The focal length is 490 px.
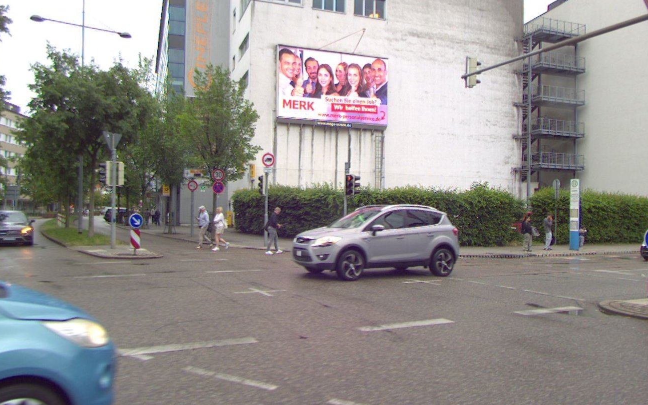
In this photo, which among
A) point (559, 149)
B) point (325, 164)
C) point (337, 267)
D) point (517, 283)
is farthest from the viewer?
point (559, 149)

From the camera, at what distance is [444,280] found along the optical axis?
10622mm

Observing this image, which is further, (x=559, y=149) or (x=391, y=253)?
(x=559, y=149)

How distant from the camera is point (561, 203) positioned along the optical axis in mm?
27761

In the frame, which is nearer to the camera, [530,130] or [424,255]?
[424,255]

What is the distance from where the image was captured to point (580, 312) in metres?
7.90

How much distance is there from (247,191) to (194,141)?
7.90 m

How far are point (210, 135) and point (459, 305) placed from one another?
18.1 metres

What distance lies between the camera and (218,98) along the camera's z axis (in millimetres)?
24513

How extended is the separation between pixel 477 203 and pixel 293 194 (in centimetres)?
942

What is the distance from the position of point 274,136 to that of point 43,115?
68.1 feet

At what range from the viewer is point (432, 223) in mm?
12439

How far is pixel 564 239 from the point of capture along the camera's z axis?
28.8m

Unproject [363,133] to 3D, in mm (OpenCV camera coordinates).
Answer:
(3225, -5422, 40611)

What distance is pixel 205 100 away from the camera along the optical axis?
22.9 m

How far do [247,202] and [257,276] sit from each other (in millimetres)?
22492

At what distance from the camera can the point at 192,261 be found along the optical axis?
13.2 m

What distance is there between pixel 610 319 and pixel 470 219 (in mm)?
17486

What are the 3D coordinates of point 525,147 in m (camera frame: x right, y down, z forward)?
(18.20, -4.78, 45.47)

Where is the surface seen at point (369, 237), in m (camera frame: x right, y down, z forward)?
(1.03, 0.76, 11.22)

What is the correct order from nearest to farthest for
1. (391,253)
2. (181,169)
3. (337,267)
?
(391,253) → (337,267) → (181,169)

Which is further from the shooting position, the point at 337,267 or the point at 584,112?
the point at 584,112

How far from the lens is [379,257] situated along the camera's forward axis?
1140cm
